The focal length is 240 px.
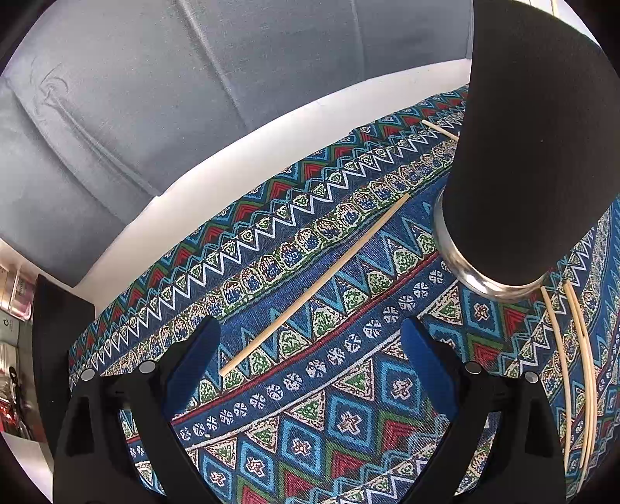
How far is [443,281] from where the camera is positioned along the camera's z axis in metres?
0.14

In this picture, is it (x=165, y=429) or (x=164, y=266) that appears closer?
(x=165, y=429)

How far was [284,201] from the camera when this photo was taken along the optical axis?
0.669ft

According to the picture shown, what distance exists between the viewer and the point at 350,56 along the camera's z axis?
0.24m

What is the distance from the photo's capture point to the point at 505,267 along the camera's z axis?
0.11m

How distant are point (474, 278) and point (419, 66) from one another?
0.40m

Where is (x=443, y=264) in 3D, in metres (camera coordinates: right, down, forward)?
(0.094, 0.008, 0.148)

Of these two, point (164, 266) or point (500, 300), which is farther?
point (164, 266)

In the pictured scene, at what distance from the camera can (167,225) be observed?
284 mm

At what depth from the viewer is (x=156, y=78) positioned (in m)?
0.16

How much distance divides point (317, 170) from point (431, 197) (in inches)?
4.17

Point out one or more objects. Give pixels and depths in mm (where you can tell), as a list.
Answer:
- black tapered cup (531, 155)
- slender pale wooden chopstick (314, 285): 162 mm
- patterned woven cloth (349, 427): 113 mm

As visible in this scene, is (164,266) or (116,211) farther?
(116,211)

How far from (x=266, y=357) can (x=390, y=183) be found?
16.7 centimetres

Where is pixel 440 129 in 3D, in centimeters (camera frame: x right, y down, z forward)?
(14.8, -13.9, 21.4)

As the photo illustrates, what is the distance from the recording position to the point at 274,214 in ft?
0.65

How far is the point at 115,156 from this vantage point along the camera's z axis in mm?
187

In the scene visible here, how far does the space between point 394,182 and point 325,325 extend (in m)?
0.13
